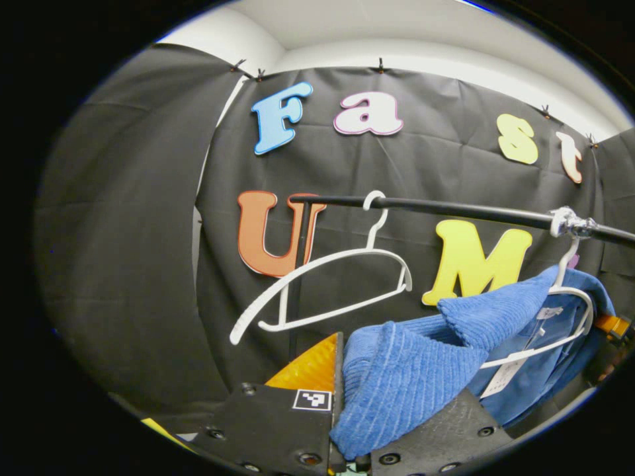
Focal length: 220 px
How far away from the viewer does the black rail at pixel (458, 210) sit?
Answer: 18 centimetres
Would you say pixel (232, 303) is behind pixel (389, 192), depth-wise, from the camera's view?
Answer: yes
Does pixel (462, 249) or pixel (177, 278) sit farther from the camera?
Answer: pixel (177, 278)
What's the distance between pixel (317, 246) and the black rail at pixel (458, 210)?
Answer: 44 centimetres
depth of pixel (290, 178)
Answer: 63 centimetres
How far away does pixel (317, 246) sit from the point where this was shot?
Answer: 59 centimetres
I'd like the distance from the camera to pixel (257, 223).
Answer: 64 centimetres
